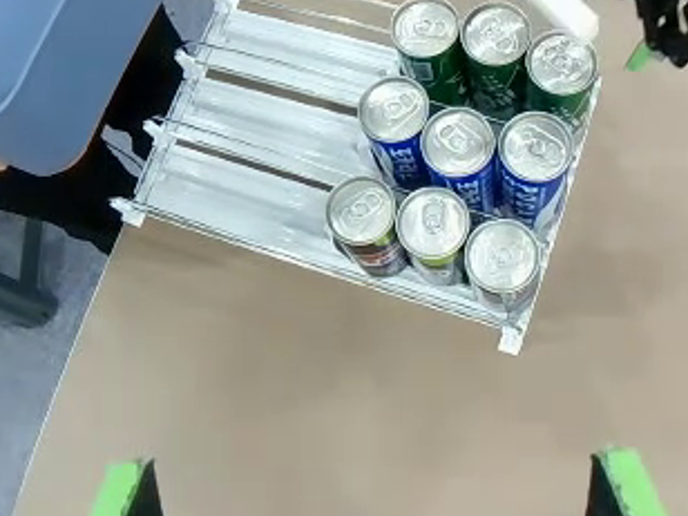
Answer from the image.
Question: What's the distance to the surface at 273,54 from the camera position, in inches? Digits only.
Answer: 29.2

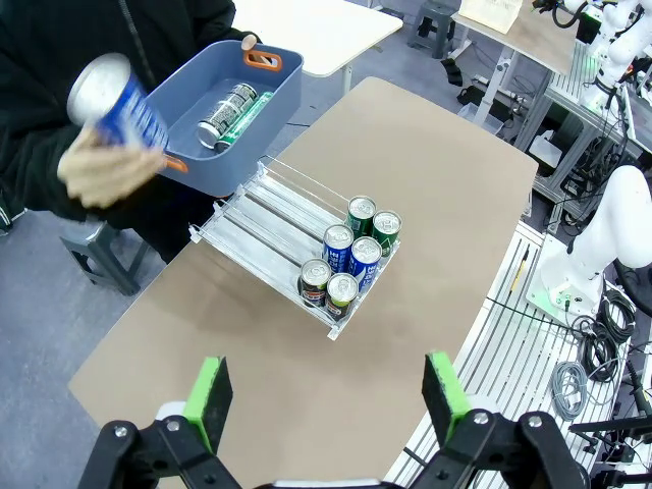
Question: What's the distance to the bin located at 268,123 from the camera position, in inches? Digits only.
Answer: 21.0

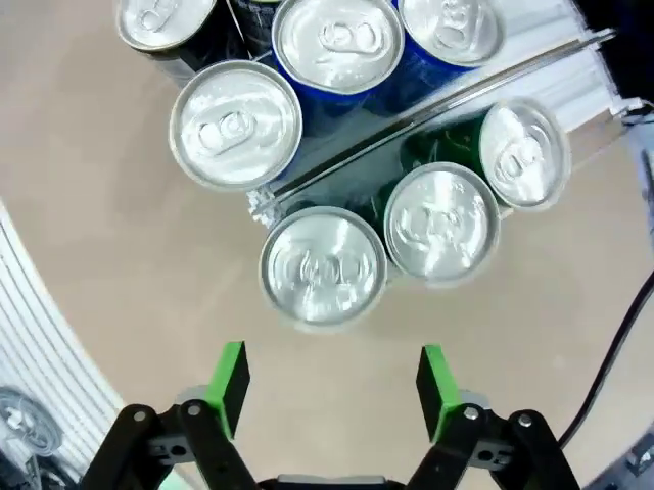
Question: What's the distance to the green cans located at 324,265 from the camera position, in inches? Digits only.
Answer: 5.8

